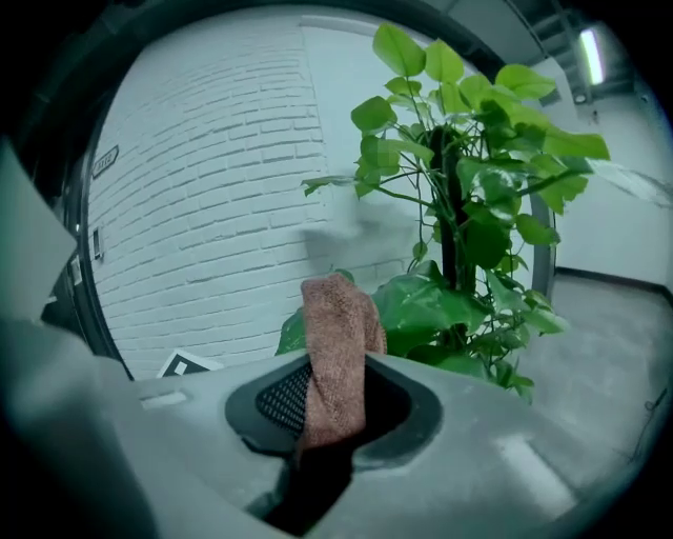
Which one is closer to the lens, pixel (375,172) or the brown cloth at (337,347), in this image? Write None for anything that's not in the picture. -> The brown cloth at (337,347).
